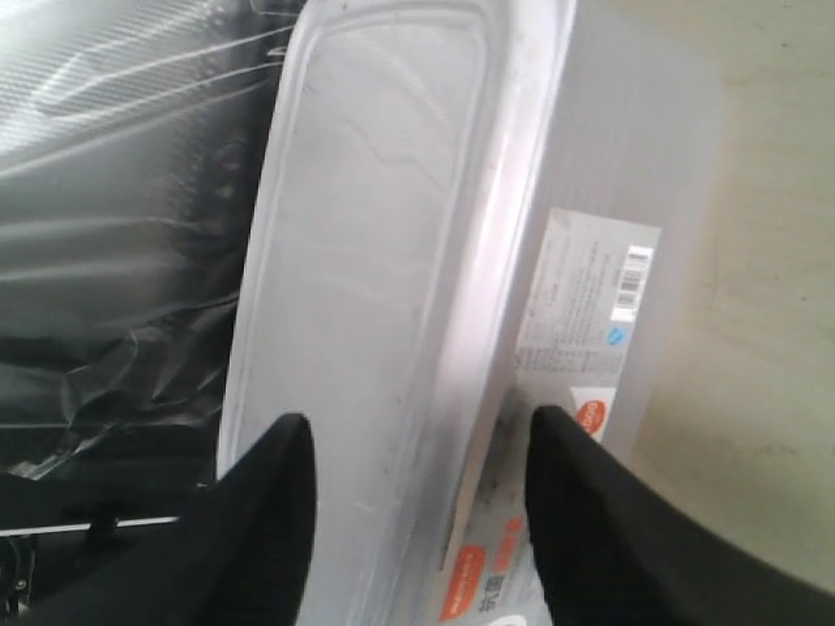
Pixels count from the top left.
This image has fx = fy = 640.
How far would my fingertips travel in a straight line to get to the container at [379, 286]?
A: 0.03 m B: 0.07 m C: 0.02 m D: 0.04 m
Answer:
D
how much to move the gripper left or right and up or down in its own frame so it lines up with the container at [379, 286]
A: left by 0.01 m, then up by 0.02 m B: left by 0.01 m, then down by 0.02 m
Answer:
A
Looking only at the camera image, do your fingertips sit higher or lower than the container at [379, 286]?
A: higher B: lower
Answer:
B
